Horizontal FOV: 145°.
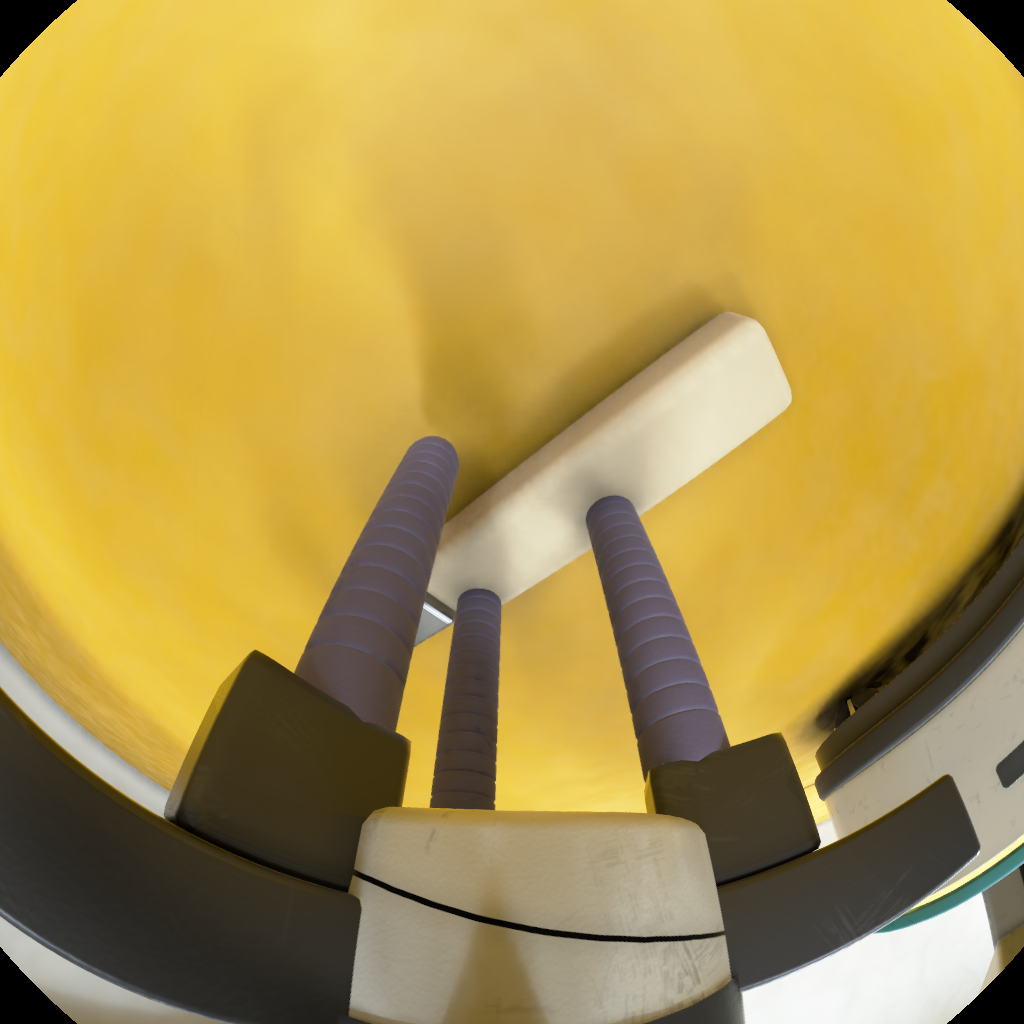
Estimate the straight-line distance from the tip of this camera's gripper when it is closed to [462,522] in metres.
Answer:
0.016

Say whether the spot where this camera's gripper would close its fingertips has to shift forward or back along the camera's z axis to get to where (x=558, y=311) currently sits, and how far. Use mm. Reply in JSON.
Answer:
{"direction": "back", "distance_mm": 24}

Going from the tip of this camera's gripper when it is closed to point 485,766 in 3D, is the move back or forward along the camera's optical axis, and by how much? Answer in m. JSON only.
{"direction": "back", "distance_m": 0.051}

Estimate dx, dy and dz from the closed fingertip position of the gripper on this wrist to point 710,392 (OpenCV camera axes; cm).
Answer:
(6.0, -3.8, -3.5)

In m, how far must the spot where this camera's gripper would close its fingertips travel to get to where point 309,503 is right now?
0.085

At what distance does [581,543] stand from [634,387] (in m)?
0.054

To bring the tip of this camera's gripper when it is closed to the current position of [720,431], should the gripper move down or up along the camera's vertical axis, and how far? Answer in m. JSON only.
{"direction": "up", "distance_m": 0.028}

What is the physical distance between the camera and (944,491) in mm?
155

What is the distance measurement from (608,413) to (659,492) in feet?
0.100

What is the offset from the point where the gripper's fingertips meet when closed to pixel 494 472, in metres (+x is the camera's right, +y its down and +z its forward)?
(-0.005, -0.018, 0.008)

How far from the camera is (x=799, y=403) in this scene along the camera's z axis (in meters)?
0.132

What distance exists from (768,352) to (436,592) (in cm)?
14.0

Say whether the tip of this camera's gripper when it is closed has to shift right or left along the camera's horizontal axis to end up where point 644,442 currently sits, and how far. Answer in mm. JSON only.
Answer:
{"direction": "right", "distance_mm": 41}

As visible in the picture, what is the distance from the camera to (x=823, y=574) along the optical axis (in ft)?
0.612

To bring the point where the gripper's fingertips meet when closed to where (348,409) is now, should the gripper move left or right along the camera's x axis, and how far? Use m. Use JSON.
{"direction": "left", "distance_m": 0.057}

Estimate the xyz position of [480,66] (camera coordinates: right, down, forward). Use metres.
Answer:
(-0.010, -0.136, 0.069)

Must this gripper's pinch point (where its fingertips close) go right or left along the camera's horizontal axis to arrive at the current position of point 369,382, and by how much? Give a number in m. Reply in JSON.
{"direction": "left", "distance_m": 0.048}

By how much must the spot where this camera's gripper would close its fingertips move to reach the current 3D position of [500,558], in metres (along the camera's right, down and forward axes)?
(-0.003, 0.013, -0.002)

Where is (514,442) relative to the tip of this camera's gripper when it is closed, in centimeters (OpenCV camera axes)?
(0.2, -2.8, 0.2)

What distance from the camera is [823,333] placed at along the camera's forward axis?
0.115 metres
